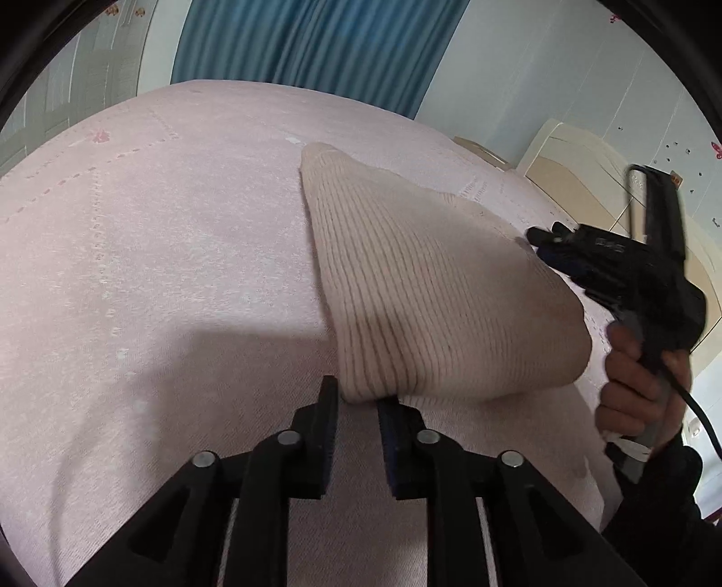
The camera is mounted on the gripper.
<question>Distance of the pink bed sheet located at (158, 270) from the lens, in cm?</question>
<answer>The depth is 14.8 centimeters.</answer>
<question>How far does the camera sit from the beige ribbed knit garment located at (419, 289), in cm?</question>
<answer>Estimated at 15.1 centimeters.</answer>
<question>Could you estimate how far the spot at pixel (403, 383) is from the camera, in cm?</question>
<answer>The spot at pixel (403, 383) sits about 12.0 centimeters away.</answer>
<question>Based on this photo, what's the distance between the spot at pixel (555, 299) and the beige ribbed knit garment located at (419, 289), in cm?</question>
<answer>roughly 11.3 centimeters</answer>
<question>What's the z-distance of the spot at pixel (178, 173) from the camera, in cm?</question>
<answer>23.2 centimeters from the camera.</answer>
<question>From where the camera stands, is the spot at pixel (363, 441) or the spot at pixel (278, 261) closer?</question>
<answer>Going with the spot at pixel (363, 441).</answer>
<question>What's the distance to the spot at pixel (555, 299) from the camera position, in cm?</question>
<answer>Around 16.6 centimeters.</answer>
